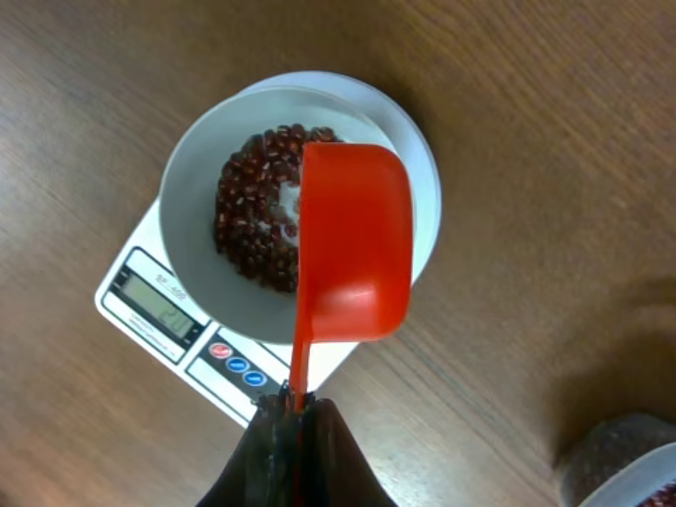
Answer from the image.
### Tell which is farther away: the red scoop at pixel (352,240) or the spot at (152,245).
The spot at (152,245) is the farther one.

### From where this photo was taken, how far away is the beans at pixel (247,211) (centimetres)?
24.9 centimetres, roughly.

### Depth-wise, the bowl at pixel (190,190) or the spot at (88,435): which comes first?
Going with the bowl at pixel (190,190).

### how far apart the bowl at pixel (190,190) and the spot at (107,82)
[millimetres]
Close to 122 millimetres.

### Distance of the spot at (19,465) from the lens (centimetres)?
About 34.7 centimetres.

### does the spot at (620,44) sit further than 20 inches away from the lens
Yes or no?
No.

